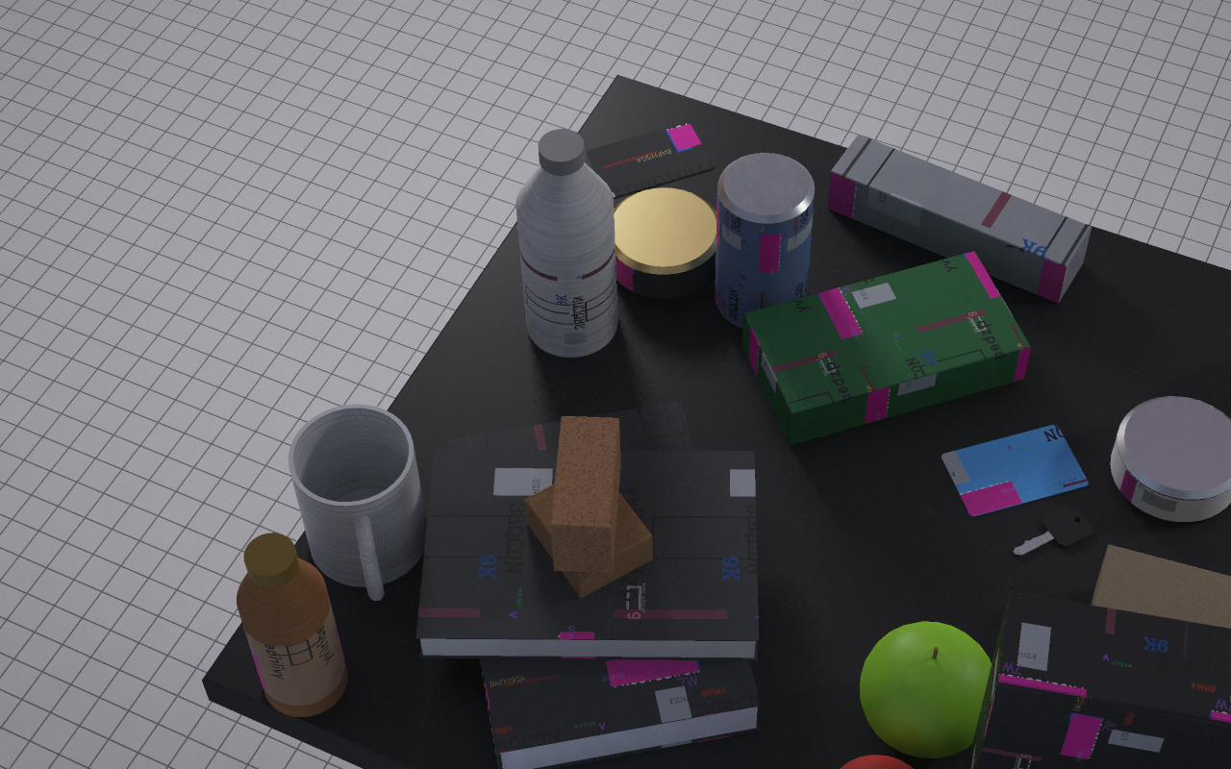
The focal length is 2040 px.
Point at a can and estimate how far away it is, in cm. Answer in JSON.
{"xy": [762, 234], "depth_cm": 137.7}
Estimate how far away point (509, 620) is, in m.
1.254
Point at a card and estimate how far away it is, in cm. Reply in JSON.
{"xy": [650, 159], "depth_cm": 157.0}
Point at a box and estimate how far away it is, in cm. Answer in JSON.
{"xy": [586, 494], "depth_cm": 121.6}
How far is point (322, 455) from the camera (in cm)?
133.5
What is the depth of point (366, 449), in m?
1.347
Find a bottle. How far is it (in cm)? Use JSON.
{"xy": [567, 250], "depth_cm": 136.3}
